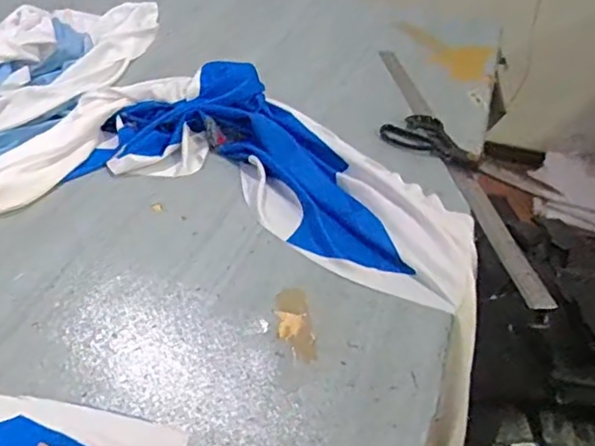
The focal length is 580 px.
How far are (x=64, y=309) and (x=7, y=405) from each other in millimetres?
111

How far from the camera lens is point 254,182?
0.729 meters

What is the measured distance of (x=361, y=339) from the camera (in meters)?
0.545

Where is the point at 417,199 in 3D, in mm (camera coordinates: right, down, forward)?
(142, -28, 709)

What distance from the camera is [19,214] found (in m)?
0.639

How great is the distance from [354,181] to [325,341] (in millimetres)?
243

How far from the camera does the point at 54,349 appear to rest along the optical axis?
506 millimetres

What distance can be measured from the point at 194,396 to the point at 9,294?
222 mm

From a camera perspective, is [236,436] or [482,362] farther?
[482,362]

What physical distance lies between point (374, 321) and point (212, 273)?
0.568 feet

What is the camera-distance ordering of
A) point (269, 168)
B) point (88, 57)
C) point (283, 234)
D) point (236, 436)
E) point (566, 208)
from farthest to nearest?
point (566, 208)
point (88, 57)
point (269, 168)
point (283, 234)
point (236, 436)

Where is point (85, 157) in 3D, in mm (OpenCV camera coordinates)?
(-283, -88, 743)

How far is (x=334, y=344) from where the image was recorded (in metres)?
0.540

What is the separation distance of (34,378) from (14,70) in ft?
1.860

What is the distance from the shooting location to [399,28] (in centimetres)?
108.0

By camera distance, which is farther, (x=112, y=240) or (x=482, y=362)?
(x=482, y=362)

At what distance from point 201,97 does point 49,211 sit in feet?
0.935

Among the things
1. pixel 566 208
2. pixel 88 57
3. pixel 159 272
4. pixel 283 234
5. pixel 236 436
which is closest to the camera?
pixel 236 436

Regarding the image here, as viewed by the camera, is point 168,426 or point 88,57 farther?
point 88,57

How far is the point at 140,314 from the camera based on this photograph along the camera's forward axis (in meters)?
0.546

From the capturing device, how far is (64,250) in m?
0.603

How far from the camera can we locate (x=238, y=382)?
1.635 feet

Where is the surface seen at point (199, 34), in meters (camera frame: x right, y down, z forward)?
(-0.197, -0.378, 1.144)
